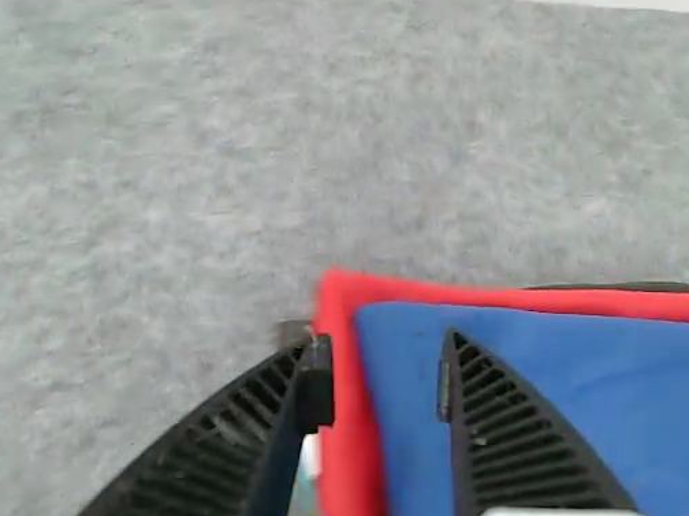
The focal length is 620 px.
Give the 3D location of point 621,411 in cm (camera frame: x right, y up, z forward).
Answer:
(7.7, -4.3, 17.4)

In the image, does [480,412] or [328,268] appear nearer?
[480,412]

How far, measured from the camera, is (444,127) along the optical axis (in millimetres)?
315

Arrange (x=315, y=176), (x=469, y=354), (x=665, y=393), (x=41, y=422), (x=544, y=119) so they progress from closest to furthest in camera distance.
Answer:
(x=469, y=354), (x=665, y=393), (x=41, y=422), (x=315, y=176), (x=544, y=119)

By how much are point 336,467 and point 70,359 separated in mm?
101

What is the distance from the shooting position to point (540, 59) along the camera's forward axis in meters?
0.364

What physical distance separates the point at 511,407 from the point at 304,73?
233 millimetres

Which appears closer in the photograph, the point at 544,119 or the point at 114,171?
the point at 114,171

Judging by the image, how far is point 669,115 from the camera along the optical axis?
1.247 ft

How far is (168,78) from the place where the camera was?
0.903ft

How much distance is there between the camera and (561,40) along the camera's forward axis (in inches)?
14.91

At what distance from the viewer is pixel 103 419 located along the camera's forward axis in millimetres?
210

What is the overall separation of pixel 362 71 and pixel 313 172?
7.1cm

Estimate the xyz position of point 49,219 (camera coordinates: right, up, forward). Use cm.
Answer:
(-10.9, 1.4, 23.4)

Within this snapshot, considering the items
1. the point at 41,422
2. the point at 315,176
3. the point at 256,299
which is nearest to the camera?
the point at 41,422

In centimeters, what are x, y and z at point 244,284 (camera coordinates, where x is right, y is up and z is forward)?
(-3.9, -1.0, 24.6)

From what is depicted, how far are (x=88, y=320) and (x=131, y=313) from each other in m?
0.014

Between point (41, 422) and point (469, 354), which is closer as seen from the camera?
point (469, 354)

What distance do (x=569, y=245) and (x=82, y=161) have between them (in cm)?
22.5

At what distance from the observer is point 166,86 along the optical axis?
27.3 cm

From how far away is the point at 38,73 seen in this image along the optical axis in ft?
0.846

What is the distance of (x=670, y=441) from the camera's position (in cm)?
17.1

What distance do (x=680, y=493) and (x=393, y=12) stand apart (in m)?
0.271
